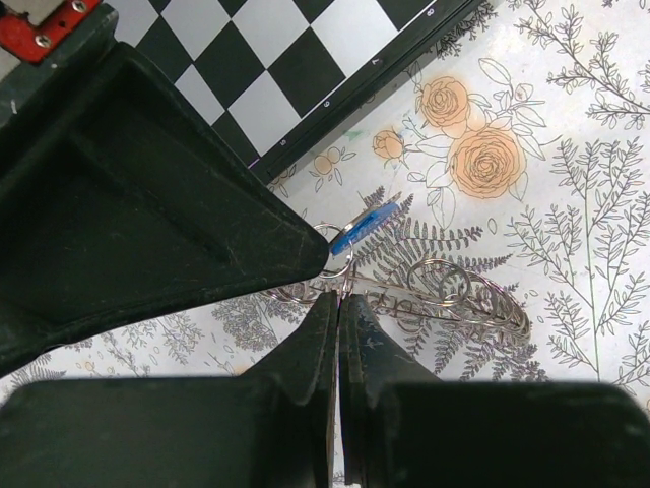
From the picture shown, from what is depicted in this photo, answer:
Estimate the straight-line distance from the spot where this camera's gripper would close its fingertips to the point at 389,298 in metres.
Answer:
0.139

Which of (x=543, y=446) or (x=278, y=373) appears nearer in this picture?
(x=543, y=446)

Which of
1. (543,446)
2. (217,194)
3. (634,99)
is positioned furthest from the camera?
(634,99)

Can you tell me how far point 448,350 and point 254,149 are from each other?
0.577 ft

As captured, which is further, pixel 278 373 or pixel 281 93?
pixel 281 93

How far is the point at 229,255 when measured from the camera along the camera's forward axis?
12.0cm

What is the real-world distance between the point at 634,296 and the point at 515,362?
0.076 m

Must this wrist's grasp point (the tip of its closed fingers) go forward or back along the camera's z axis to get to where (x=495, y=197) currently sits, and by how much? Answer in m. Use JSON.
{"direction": "forward", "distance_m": 0.094}

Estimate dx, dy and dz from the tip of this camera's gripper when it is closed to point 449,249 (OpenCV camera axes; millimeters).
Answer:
(68, -17, 112)

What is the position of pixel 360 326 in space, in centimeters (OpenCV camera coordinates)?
(0.9, 2.0, 10.7)

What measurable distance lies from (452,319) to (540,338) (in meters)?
0.053

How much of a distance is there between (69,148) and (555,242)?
232mm

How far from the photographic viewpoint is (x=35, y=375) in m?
0.456

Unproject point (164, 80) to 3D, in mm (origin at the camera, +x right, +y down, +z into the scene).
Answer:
(-36, -37, 101)

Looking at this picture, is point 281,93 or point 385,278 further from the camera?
point 385,278

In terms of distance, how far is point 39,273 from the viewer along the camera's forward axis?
9.5cm

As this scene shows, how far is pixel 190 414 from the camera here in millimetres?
32

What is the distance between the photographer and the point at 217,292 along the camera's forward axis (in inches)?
4.56

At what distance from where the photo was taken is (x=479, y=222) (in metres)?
0.249

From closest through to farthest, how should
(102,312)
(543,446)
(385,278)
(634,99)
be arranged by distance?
1. (543,446)
2. (102,312)
3. (634,99)
4. (385,278)

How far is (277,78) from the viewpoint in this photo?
0.254 m

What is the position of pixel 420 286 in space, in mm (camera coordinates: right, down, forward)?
(61, 27, 273)

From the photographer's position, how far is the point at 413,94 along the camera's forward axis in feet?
0.809

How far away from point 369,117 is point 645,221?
160 mm

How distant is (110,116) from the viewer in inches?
4.11

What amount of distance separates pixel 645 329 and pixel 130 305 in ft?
0.843

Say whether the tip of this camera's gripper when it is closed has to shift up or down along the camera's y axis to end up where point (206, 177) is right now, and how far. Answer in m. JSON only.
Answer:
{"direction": "up", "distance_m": 0.038}
